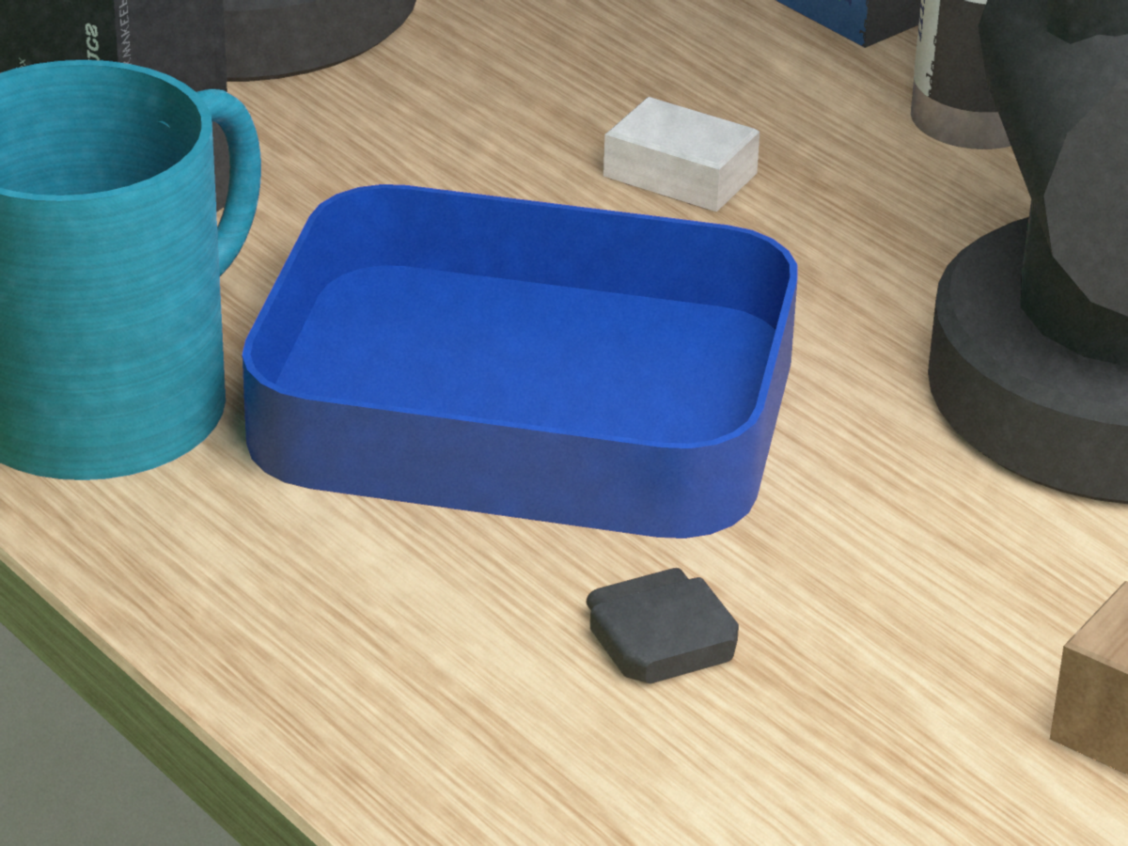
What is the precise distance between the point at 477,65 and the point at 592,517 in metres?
0.281

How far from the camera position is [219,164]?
3.439 ft

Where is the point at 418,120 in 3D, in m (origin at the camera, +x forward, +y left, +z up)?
(1.111, 0.052, 0.107)

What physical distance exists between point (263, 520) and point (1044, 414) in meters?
0.232

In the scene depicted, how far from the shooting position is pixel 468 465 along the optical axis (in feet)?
3.003

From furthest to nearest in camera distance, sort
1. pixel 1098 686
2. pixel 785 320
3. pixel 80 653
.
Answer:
1. pixel 785 320
2. pixel 80 653
3. pixel 1098 686

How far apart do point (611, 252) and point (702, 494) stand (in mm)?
128

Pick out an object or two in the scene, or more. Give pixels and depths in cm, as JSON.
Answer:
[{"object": "mug", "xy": [114, 265], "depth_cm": 89.3}, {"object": "plug", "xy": [662, 625], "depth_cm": 86.7}]

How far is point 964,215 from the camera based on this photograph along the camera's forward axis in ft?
3.500

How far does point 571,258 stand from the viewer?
1013 millimetres

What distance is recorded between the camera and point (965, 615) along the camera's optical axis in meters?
0.890

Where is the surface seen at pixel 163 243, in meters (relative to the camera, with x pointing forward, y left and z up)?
(0.899, 0.115, 0.051)

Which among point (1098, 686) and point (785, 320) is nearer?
point (1098, 686)

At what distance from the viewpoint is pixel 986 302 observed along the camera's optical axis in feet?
3.147

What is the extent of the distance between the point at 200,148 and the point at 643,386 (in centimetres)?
16.3

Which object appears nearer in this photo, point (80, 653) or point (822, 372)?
point (80, 653)

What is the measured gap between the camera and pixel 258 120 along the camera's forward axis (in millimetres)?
1109

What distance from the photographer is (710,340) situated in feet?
3.267
